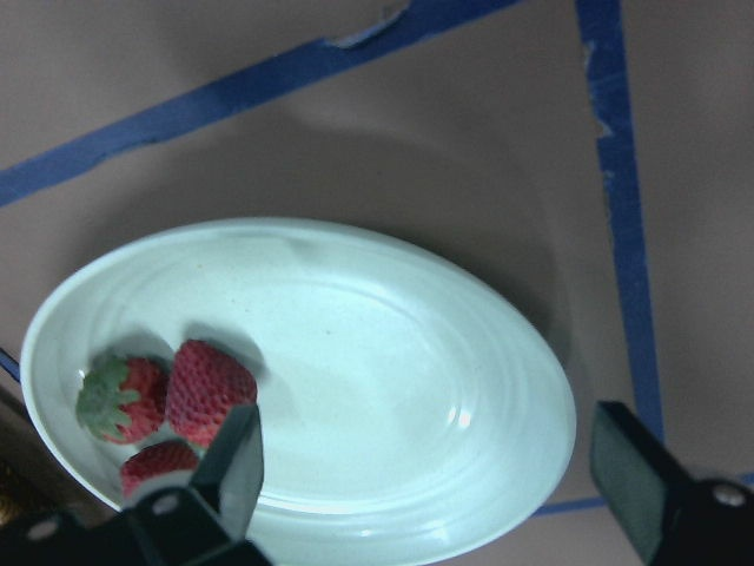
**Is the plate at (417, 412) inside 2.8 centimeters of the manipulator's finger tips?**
no

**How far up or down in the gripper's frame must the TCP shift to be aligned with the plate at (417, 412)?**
2.7 centimeters down

